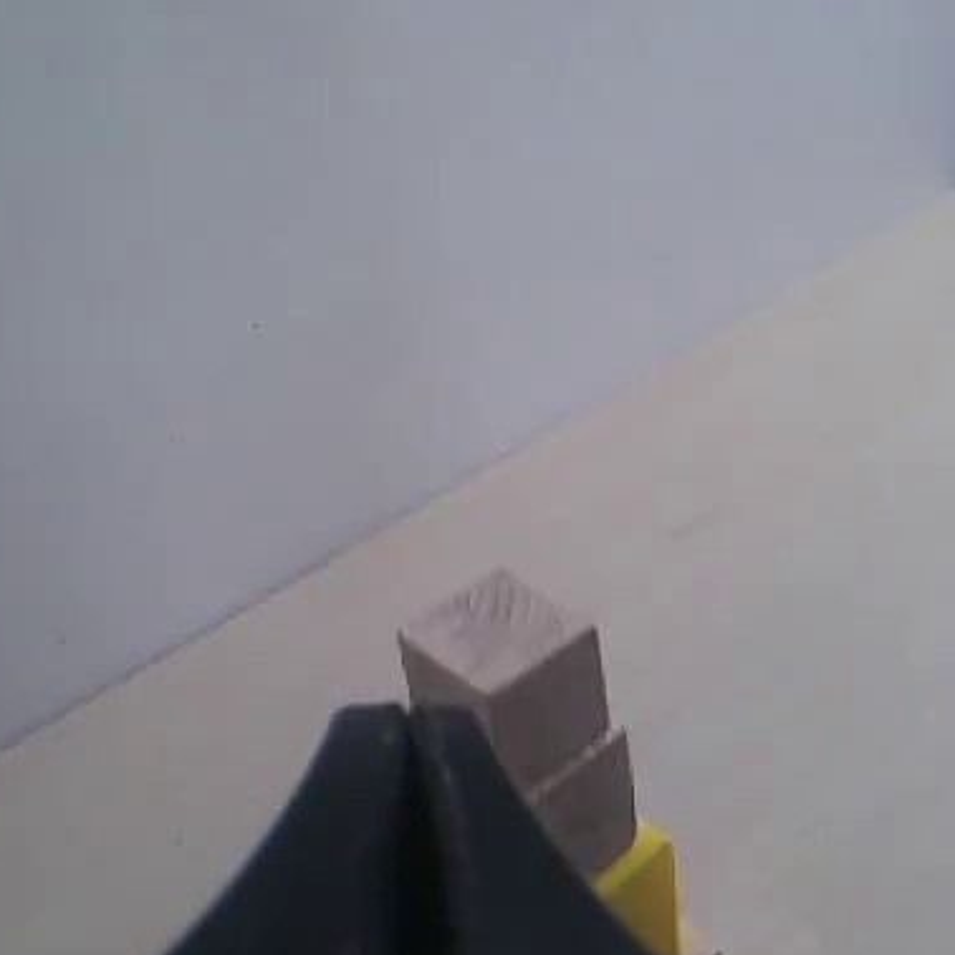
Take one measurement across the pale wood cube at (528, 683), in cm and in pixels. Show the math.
Physical span ≈ 5.8 cm
Edge pixels: (434, 610), (597, 737)
Span in pixels = √((597 − 434)² + (737 − 610)²) = 207 px
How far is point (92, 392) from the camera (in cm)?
60.0
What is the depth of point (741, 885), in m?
0.514
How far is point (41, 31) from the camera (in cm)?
51.6
